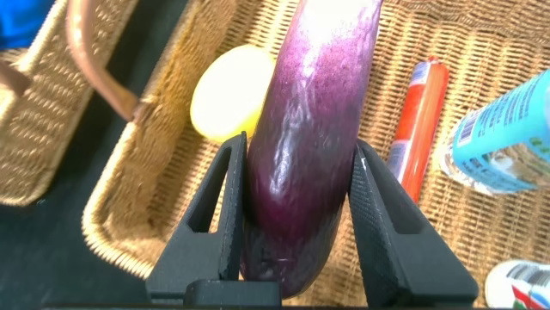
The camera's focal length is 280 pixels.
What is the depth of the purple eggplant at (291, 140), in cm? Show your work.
Physical size ≈ 3.8 cm
Edge pixels: (255, 134), (353, 152)
Size in pixels = sqrt((353 - 255)^2 + (152 - 134)^2) = 100 px
Distance from the camera = focal length * physical size / size in pixels = 280 * 3.8 / 100 = 10.6 cm
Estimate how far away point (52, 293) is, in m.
0.24
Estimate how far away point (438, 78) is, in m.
0.23
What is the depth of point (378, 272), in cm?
8.0
